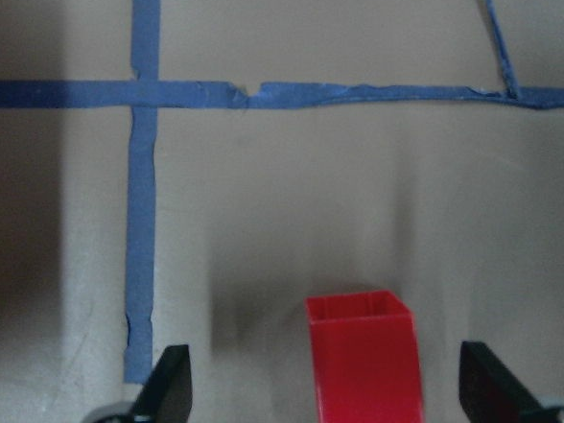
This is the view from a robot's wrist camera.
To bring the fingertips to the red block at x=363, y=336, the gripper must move 10 mm to the right, 19 mm up and 27 mm back.
